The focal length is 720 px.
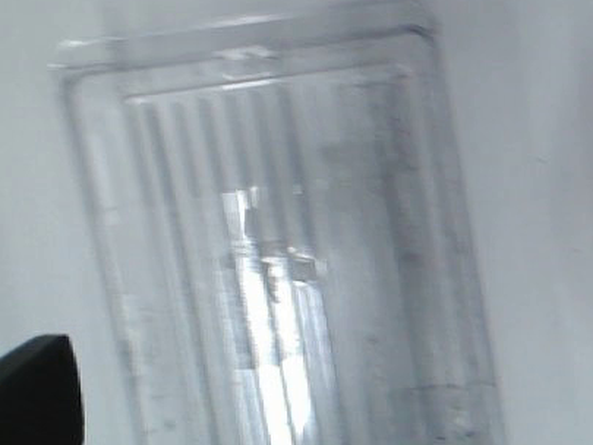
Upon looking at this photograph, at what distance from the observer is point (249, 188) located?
302mm

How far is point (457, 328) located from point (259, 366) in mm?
85

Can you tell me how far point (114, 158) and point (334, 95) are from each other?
0.307ft

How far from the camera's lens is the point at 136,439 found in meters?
0.317

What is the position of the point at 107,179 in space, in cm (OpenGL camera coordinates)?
(-7.7, 1.8, -30.5)

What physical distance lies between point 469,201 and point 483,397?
0.084 metres

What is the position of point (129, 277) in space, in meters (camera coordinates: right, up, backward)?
(-0.069, -0.023, -0.309)

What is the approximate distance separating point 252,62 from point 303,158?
44 millimetres

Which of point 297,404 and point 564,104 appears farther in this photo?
point 297,404

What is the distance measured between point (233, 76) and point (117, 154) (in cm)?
5.7

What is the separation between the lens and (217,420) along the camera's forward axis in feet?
1.031

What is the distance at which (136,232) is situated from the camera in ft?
1.008

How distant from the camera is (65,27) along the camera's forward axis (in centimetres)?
29.8

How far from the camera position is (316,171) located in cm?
29.9

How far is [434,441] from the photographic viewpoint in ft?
1.014

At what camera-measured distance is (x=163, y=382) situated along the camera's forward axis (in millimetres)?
314

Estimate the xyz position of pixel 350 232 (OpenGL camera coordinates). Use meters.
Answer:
(0.023, -0.004, -0.301)

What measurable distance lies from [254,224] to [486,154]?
0.332ft

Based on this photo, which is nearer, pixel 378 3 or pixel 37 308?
pixel 378 3

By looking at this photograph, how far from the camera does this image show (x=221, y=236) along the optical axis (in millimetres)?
305
